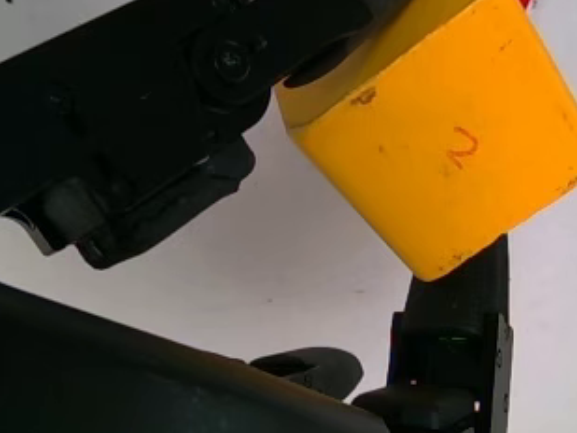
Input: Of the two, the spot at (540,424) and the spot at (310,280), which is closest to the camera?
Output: That's the spot at (310,280).
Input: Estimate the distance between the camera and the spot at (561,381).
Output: Roughly 373 mm.
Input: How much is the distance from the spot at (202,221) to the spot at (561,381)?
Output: The distance is about 222 mm.
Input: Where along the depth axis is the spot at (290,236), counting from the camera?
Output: Looks like 273 mm.
